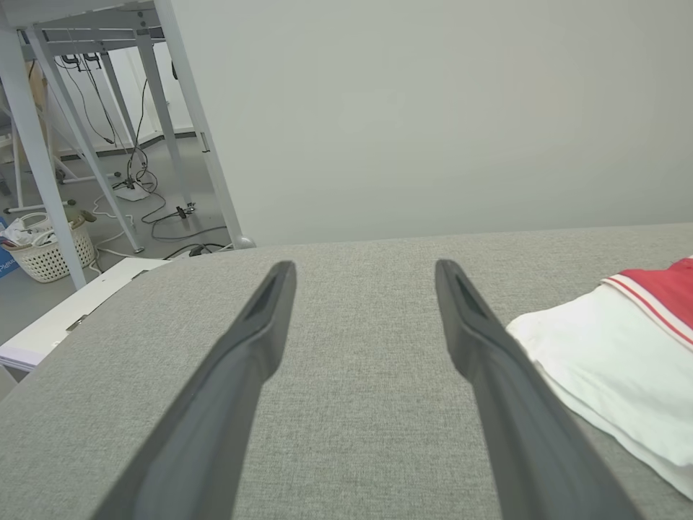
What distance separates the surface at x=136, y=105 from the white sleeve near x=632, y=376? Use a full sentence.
From the surface at x=136, y=105 to the white sleeve near x=632, y=376 it is 3.05 metres.

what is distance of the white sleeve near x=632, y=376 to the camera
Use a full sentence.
The distance from the camera to the white sleeve near x=632, y=376 is 0.21 metres.

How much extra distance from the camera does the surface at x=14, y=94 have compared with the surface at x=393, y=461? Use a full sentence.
The surface at x=14, y=94 sits deeper in the scene than the surface at x=393, y=461, by 0.54 metres.

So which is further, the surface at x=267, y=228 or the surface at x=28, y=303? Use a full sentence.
Of the surface at x=267, y=228 and the surface at x=28, y=303, the camera is farther from the surface at x=28, y=303.

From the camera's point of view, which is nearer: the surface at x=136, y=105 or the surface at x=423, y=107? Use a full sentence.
Measured from the camera, the closer of the surface at x=136, y=105 and the surface at x=423, y=107 is the surface at x=423, y=107.

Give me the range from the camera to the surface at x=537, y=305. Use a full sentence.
Looking through the camera, the surface at x=537, y=305 is about 0.27 metres away.

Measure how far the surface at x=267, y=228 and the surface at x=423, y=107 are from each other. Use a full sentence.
The estimated distance from the surface at x=423, y=107 to the surface at x=267, y=228 is 0.36 metres.

